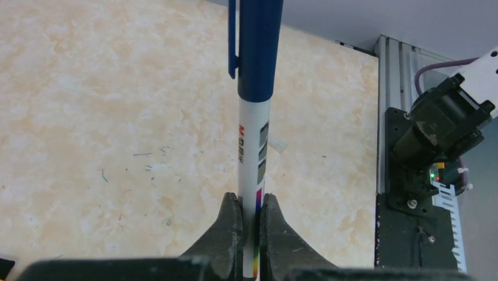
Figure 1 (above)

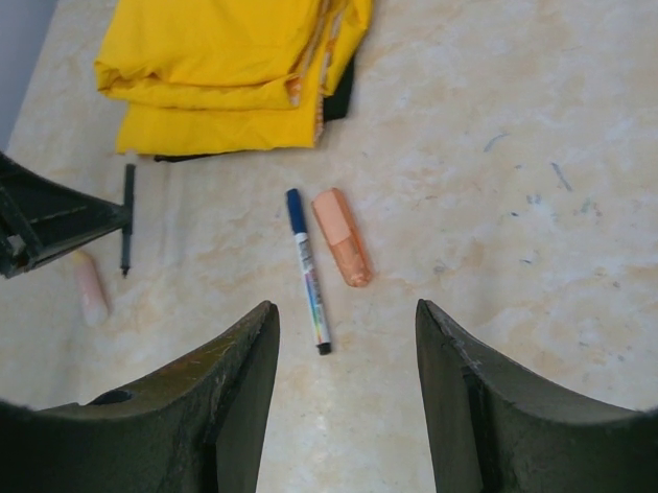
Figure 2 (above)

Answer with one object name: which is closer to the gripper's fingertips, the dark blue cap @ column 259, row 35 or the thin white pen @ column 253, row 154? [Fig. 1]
thin white pen

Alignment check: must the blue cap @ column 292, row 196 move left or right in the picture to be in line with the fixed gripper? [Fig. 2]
right

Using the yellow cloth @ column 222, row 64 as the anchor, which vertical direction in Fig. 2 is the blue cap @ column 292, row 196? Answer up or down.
down

